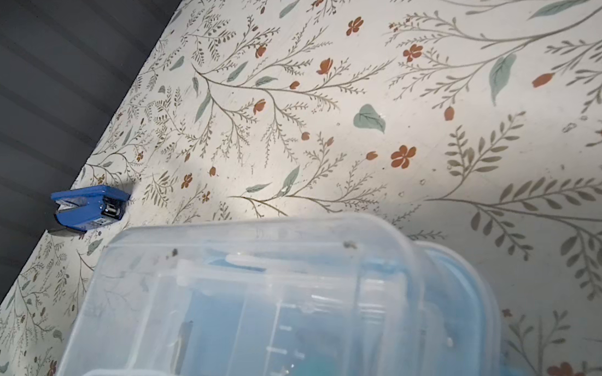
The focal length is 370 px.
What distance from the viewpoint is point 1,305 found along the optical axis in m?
0.557

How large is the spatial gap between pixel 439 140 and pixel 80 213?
42.9cm

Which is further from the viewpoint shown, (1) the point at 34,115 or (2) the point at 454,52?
(1) the point at 34,115

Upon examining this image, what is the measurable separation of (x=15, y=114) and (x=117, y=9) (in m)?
0.214

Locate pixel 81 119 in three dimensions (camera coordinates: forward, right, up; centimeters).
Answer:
(61.8, -35.5, 9.8)

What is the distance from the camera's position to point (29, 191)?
1.943ft

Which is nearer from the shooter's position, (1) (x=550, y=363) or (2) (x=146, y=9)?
(1) (x=550, y=363)

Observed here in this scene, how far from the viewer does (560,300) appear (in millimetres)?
158

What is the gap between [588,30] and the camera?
20.9 cm

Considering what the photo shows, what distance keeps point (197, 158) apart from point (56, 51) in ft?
1.135

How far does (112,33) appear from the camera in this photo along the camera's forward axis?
24.29 inches

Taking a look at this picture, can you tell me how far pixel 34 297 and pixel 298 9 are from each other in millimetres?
488

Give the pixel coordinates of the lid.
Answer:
(282,313)

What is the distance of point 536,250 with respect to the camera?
17.3cm

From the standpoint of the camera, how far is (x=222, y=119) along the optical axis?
1.311ft

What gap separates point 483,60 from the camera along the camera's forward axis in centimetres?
24.0

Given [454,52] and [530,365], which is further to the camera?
[454,52]

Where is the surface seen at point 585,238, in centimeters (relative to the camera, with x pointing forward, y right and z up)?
(16.4, 13.0, -2.2)
